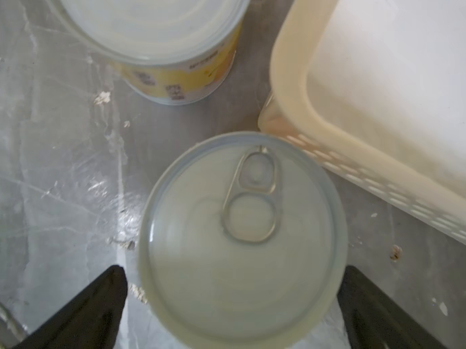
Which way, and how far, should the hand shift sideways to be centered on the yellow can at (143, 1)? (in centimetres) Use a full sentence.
The left/right gap between the gripper fingers and the yellow can at (143, 1) measures 3.0 centimetres left.

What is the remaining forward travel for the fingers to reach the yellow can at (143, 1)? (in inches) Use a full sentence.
Counting only the direction the gripper points, the yellow can at (143, 1) is ahead of the jaw tips by 1.1 inches.

